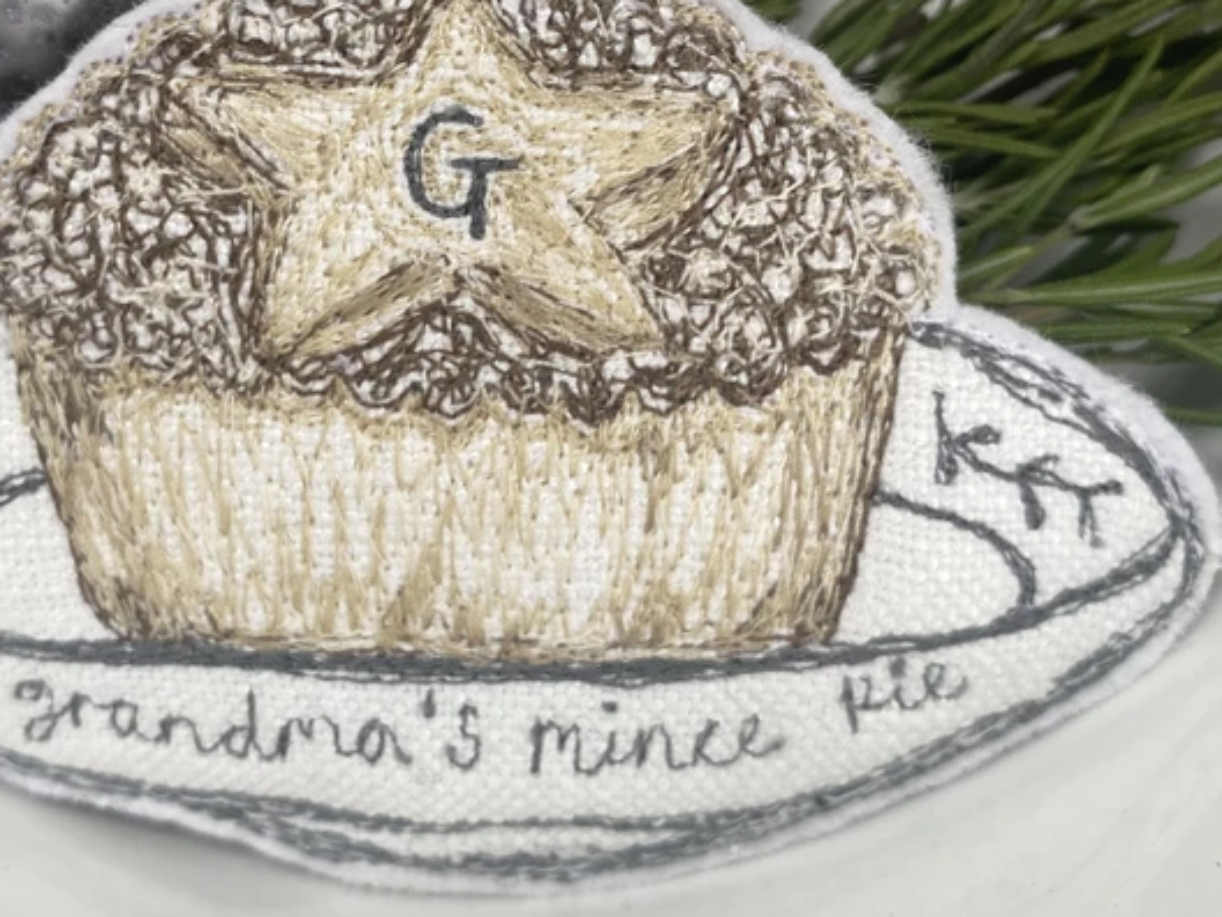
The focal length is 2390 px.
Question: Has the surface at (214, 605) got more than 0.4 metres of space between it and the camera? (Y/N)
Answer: N

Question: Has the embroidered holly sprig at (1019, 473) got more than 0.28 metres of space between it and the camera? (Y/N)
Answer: N

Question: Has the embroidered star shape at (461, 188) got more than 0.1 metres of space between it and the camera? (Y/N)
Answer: Y

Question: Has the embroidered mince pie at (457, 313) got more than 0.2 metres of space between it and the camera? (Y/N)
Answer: N

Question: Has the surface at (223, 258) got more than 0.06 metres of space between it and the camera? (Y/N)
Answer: Y

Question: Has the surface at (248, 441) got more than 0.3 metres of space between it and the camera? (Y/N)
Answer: N

